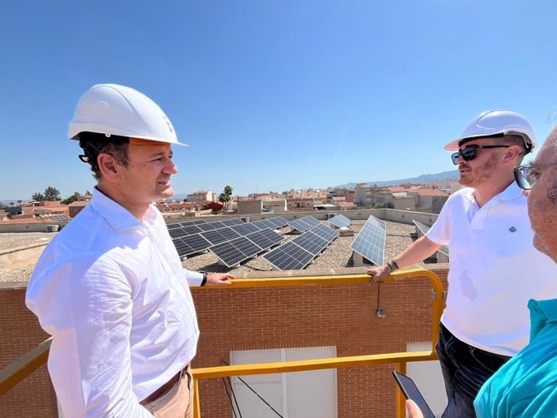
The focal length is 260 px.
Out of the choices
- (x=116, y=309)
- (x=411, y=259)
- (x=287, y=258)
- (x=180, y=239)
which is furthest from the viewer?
(x=180, y=239)

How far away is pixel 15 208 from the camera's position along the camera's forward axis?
182 ft

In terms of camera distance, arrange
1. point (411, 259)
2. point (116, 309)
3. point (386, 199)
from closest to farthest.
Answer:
point (116, 309)
point (411, 259)
point (386, 199)

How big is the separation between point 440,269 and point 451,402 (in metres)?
3.75

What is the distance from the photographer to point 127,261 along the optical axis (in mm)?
1124

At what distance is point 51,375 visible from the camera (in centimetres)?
90

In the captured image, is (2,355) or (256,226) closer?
(2,355)

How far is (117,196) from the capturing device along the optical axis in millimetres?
1341

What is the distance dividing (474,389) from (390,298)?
3.84 meters

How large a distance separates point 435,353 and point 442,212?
125 cm

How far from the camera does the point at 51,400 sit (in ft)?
15.1

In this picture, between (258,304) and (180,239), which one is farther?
(180,239)

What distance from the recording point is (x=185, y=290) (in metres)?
1.59

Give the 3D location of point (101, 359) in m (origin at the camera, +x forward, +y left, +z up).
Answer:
(0.93, 0.64, -0.54)

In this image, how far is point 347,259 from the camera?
8778mm

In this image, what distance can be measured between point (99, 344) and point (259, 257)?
7.99m

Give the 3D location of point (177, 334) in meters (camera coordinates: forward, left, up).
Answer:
(1.36, 0.53, -0.67)

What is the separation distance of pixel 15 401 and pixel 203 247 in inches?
216

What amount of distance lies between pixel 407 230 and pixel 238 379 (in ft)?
41.9

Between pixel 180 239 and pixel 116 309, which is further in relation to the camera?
pixel 180 239

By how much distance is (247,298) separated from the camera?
508cm

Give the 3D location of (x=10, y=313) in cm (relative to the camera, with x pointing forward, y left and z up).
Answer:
(480, 500, -196)

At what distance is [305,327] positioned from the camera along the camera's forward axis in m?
5.01
